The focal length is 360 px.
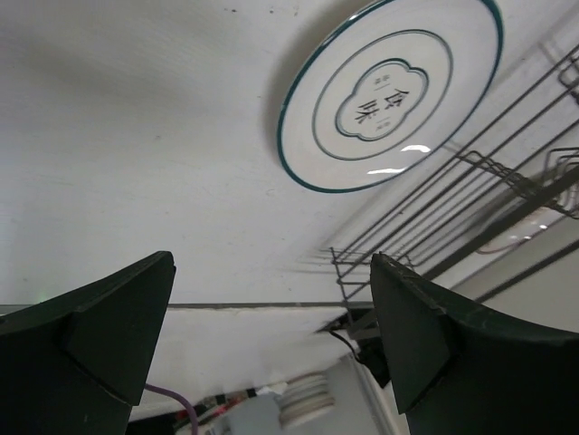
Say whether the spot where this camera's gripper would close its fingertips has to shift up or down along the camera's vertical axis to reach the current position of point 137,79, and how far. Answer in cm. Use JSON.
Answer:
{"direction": "up", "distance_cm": 9.8}

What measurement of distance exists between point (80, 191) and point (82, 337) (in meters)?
0.203

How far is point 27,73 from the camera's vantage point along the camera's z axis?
18.2 centimetres

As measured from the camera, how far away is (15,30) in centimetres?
16.6

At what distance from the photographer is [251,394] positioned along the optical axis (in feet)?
3.393

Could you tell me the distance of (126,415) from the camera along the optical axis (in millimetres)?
107

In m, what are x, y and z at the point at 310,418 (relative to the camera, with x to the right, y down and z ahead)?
(0.086, 0.608, 1.088)

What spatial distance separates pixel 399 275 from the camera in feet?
0.369

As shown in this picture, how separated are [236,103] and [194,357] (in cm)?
53.3

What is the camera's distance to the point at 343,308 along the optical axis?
689 millimetres

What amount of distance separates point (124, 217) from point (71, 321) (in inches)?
9.03

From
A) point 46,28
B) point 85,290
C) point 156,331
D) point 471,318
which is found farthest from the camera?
point 46,28

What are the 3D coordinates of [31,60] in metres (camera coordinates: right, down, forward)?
(-0.127, -0.081, 0.178)

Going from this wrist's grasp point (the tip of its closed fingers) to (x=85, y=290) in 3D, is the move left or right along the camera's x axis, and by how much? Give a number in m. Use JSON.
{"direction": "left", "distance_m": 0.050}

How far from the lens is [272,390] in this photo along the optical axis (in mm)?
1085

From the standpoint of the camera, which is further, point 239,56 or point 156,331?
point 239,56

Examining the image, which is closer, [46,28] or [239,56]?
[46,28]

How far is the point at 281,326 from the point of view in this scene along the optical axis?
65.4cm

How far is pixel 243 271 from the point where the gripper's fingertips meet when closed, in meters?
0.297

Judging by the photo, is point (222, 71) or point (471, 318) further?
point (222, 71)

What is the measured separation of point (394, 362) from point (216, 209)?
23.6cm

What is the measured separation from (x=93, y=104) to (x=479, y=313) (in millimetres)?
220

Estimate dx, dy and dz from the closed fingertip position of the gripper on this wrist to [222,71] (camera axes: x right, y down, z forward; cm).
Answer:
(-3.2, -10.8, 6.8)

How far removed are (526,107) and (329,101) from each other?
0.762ft

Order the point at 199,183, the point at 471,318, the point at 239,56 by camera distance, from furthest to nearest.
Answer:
the point at 199,183 → the point at 239,56 → the point at 471,318

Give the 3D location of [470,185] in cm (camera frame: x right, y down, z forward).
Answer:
(24.3, -4.6, 45.7)

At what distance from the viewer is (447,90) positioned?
0.967ft
